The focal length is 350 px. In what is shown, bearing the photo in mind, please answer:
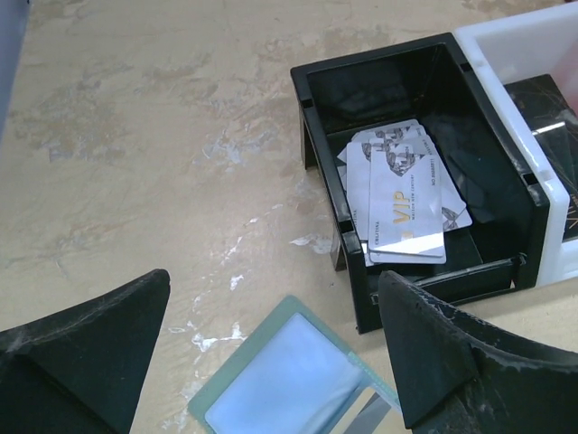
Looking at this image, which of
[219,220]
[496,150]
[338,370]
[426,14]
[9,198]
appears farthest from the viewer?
[426,14]

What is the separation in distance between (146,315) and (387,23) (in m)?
0.367

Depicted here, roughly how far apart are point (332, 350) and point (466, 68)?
8.37 inches

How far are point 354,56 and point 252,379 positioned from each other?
0.236m

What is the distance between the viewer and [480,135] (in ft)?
0.756

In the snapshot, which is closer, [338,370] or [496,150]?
[496,150]

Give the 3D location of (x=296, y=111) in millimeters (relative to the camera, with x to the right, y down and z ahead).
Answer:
(3, -101, 326)

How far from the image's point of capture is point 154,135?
326 millimetres

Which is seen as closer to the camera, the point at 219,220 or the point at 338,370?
the point at 338,370

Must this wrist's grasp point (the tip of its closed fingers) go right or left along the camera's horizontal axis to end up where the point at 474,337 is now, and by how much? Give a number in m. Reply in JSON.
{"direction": "right", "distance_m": 0.053}

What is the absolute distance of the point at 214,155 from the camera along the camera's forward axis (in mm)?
314

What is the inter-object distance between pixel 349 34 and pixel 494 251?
10.05 inches

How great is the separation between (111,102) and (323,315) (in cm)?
28.8

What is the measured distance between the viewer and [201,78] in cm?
34.9

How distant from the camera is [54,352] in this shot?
7.5 cm

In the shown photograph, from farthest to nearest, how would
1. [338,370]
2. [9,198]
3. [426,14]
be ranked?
[426,14] > [9,198] > [338,370]

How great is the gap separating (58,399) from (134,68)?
36.2 centimetres

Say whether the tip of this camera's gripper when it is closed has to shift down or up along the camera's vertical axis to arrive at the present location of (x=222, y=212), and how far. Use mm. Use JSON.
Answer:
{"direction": "up", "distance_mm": 31}

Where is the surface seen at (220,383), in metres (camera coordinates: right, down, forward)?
(-0.051, 0.114, 0.243)

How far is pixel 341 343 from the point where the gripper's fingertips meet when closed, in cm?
12.3

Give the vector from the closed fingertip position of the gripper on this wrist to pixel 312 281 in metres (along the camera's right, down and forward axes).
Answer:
(0.022, 0.022, 0.118)

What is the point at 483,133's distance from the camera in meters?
0.226

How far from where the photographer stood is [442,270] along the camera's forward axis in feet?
0.835

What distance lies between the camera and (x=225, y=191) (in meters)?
0.300

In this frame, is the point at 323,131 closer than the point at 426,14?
Yes

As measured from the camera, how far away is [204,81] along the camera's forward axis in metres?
0.347

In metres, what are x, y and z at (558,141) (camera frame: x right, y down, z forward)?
(0.211, -0.063, 0.277)
